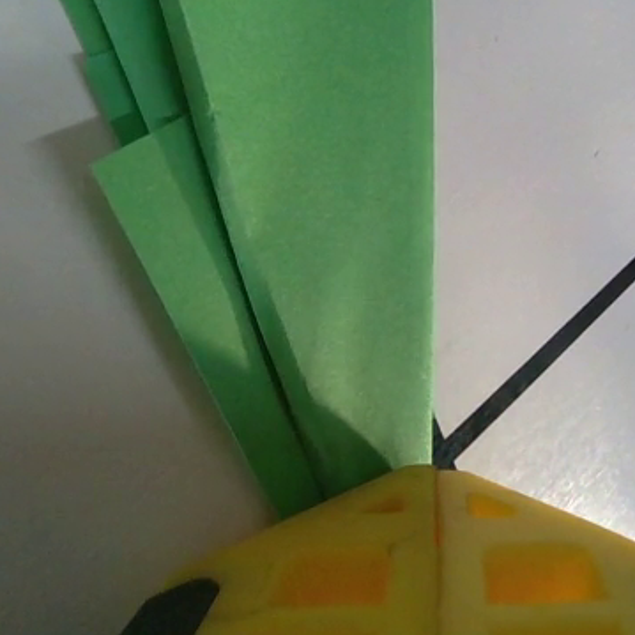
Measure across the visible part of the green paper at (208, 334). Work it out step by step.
Real size ≈ 4.1 cm
Endpoints: (140, 141), (263, 491)
Apparent size = √((263 - 140)² + (491 - 141)²) = 371 px
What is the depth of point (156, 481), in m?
0.073
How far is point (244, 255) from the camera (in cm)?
7.6
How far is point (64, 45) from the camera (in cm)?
6.4
